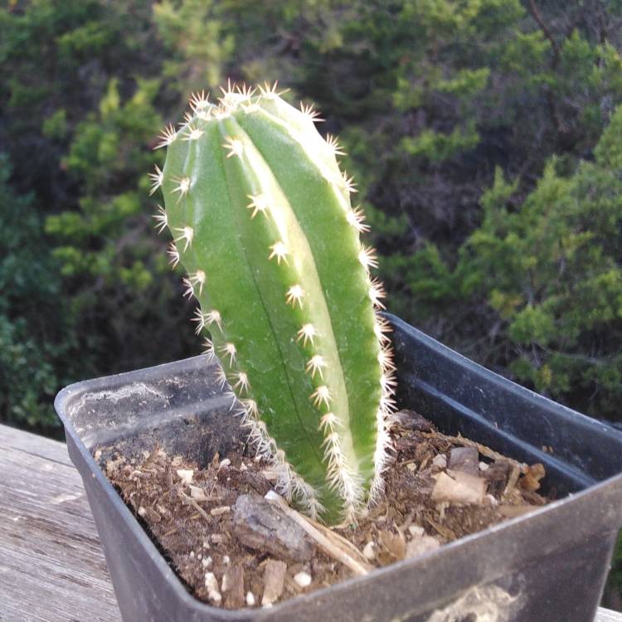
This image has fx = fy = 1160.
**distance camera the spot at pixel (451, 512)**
roughly 271 mm

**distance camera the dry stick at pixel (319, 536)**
roughly 262 mm

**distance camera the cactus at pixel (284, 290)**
roughly 237 mm

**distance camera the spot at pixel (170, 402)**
roughly 314 mm

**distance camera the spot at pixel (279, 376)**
roughly 250 mm

